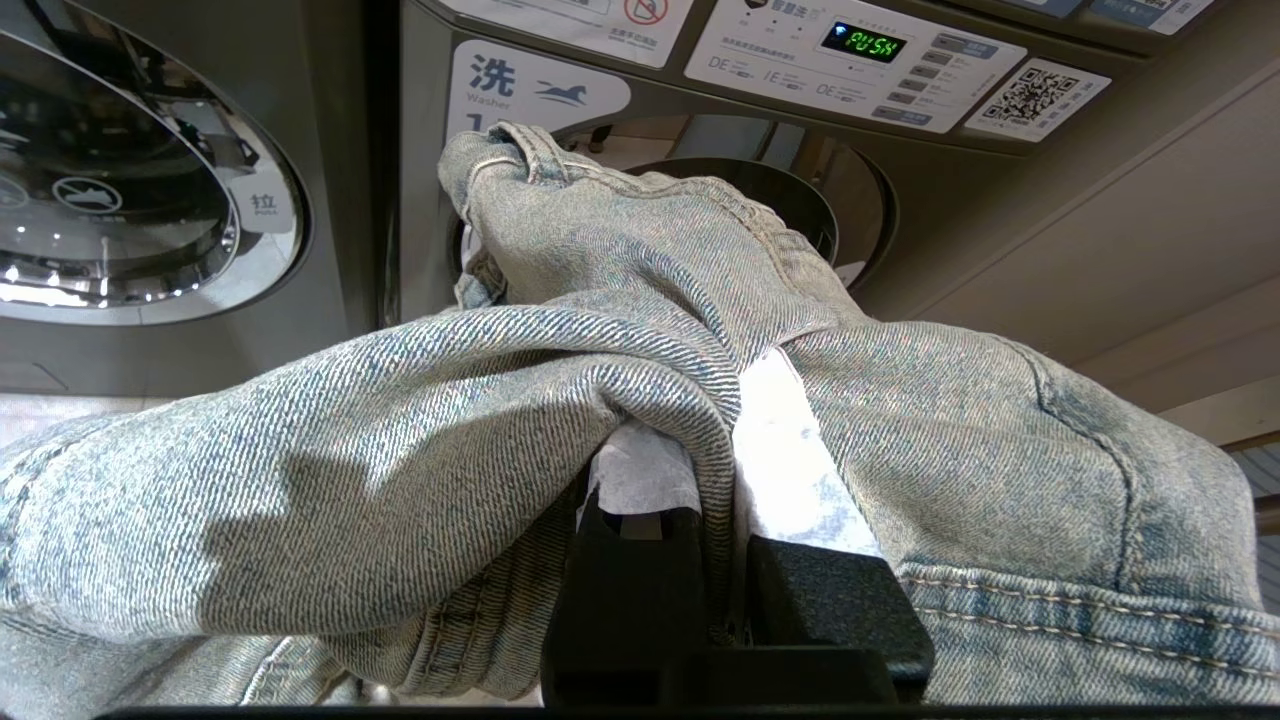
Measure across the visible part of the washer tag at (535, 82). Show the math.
Real span ≈ 14.5 cm
Edges: (449, 90), (615, 76)
Apparent span = √((615 − 449)² + (90 − 76)²) = 167 px
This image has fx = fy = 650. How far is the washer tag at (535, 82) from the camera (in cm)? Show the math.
Distance from the camera = focal length × real span ÷ apparent span = 650 × 14.5 ÷ 167 = 56.4 cm
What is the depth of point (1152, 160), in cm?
71.0
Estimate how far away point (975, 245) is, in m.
0.86
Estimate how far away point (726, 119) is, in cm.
61.0
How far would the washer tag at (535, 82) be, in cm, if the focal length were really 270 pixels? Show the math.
Distance from the camera = focal length × real span ÷ apparent span = 270 × 14.5 ÷ 167 = 23.4 cm
